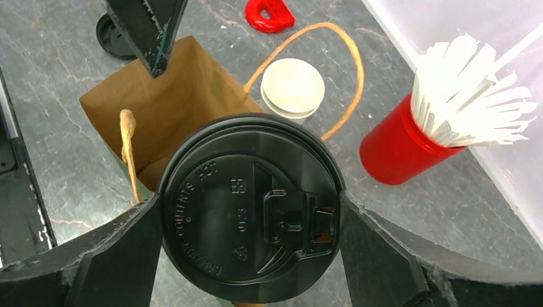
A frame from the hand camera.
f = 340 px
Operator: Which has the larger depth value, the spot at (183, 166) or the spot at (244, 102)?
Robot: the spot at (244, 102)
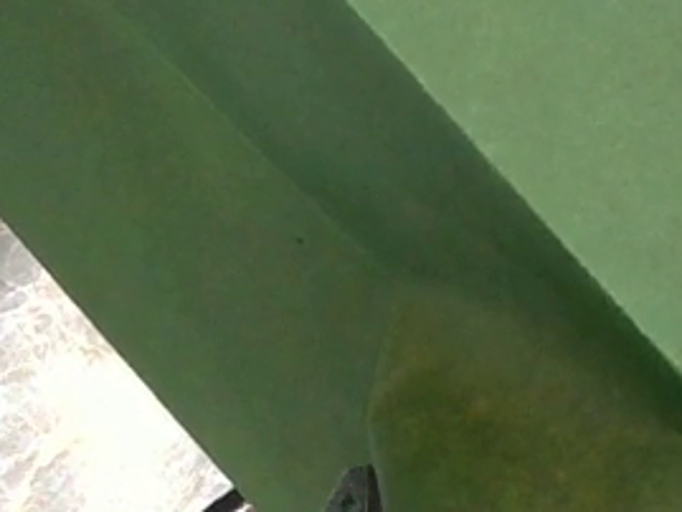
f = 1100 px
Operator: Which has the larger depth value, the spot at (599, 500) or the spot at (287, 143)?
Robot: the spot at (287, 143)
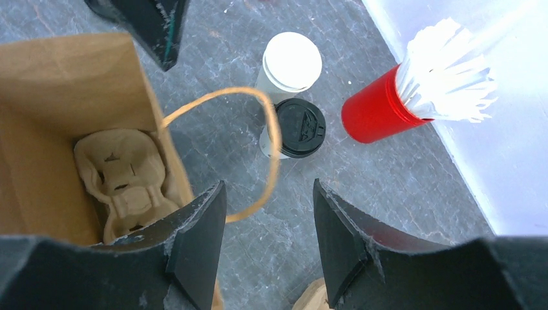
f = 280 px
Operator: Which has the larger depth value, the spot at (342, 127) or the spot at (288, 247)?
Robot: the spot at (342, 127)
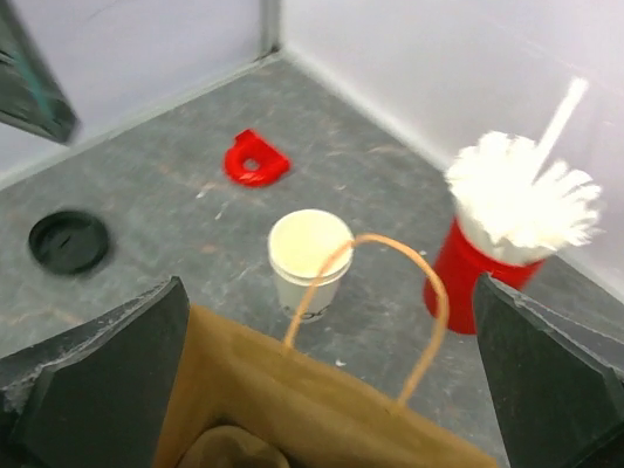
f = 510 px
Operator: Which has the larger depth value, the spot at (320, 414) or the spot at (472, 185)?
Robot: the spot at (472, 185)
